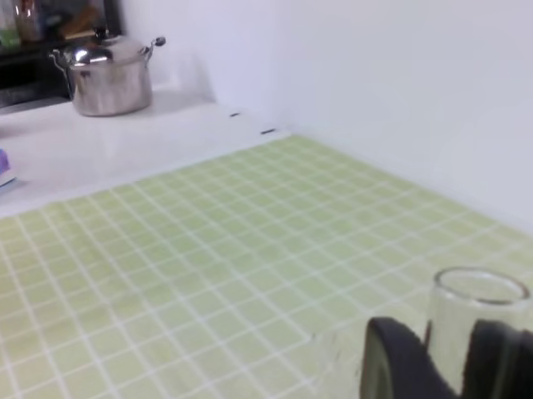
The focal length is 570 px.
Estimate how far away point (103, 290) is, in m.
0.704
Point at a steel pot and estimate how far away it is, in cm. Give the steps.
Pixel: (105, 71)
Edges: (108, 38), (108, 115)
Apparent span = 115 − 38 = 77 px
Actual span ≈ 19.0 cm
Depth = focal length × actual span / apparent span = 570 × 19.0 / 77 = 140.6 cm
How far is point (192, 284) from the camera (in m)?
0.700
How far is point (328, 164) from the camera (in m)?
0.995
